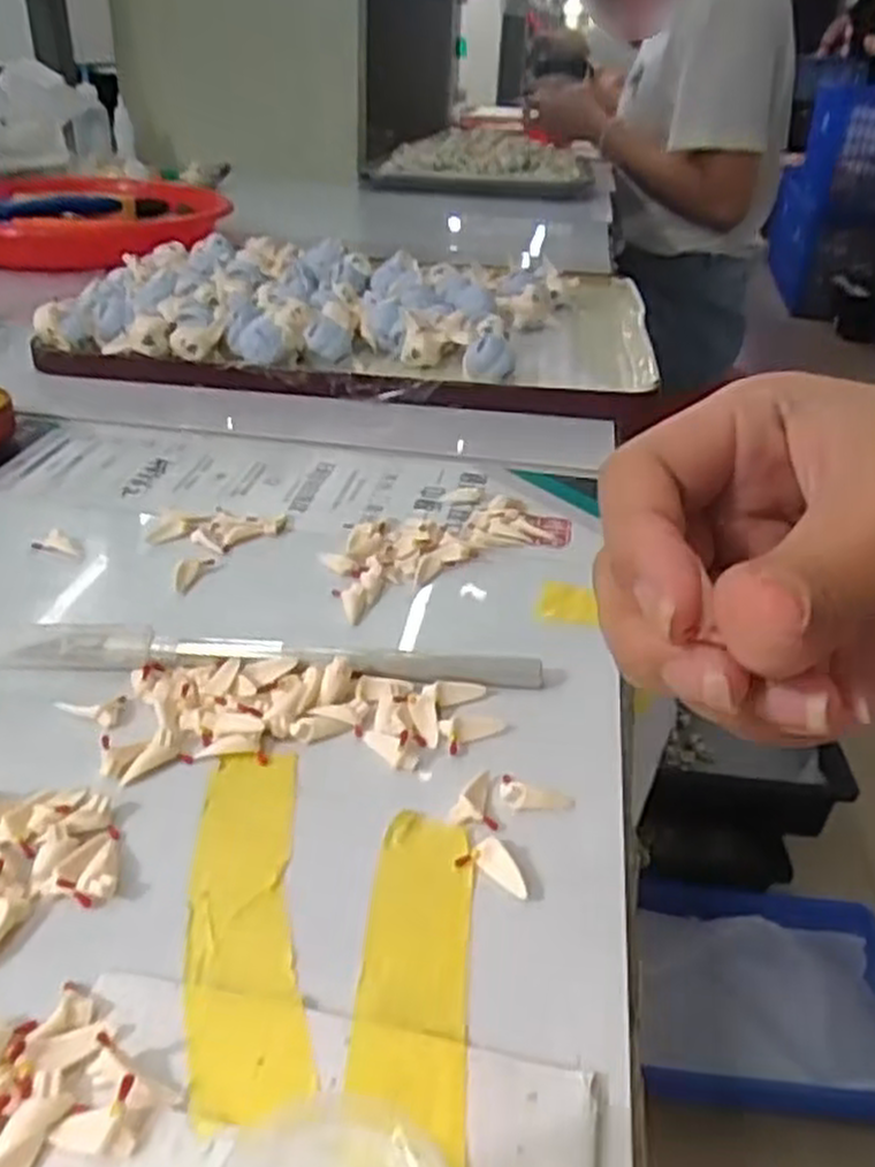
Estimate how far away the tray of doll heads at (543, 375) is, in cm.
48.9
